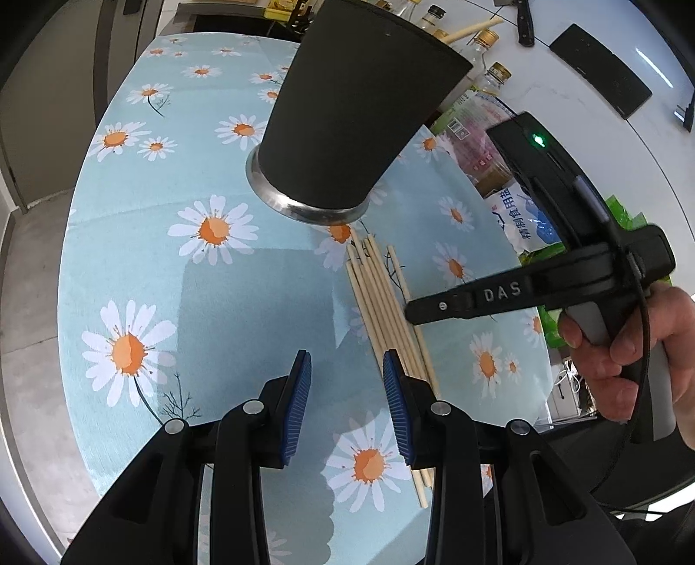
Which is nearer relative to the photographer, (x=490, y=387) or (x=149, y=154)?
(x=149, y=154)

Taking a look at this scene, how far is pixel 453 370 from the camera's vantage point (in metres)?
0.208

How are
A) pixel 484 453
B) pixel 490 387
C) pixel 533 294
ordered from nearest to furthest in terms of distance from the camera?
1. pixel 484 453
2. pixel 533 294
3. pixel 490 387

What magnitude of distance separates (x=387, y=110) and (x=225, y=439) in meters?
0.171

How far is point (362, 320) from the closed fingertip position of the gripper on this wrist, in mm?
61

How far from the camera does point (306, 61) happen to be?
0.114 metres

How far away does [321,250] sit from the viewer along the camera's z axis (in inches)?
7.82

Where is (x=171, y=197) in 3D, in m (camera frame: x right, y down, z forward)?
(-0.131, -0.069, 0.157)

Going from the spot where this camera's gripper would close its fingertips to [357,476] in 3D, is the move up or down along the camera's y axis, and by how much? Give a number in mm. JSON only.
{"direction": "down", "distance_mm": 79}

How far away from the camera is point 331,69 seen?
0.363 feet

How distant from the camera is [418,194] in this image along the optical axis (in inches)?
11.91

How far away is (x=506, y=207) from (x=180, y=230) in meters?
0.368

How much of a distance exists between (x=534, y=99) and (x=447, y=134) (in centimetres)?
18.0

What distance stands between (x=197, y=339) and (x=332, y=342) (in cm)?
8.4

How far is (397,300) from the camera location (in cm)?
21.2

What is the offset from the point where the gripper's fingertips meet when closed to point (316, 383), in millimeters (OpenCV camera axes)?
(-20, 21, 23)

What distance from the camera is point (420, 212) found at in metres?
0.284

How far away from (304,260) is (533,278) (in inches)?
5.72

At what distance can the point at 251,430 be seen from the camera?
68mm

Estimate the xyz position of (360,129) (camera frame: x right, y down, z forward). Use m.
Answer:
(0.007, -0.097, 0.141)

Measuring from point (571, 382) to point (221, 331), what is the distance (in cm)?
195.1

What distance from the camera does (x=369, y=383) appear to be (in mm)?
169

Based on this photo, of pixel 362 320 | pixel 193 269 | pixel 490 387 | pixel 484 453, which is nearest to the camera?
pixel 484 453

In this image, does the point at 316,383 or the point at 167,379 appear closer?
the point at 167,379

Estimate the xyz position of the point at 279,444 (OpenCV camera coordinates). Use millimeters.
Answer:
(-20, 44, 66)

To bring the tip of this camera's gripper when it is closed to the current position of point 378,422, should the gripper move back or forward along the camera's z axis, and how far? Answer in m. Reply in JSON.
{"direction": "forward", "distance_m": 0.029}

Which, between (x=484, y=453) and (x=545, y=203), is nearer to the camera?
(x=484, y=453)
